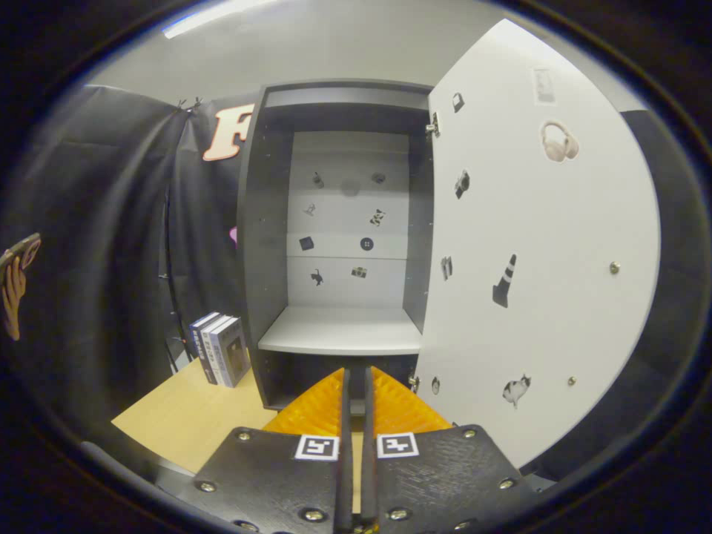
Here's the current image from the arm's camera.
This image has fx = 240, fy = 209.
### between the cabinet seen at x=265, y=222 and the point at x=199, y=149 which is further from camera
The point at x=199, y=149

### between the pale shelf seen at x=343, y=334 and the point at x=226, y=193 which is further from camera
The point at x=226, y=193

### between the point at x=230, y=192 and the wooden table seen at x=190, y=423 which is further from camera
The point at x=230, y=192

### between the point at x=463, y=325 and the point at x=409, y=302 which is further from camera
The point at x=409, y=302

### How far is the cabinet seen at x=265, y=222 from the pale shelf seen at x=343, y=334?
31.9 cm

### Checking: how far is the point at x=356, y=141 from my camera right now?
61.2 cm

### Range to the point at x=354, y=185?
63.8 cm

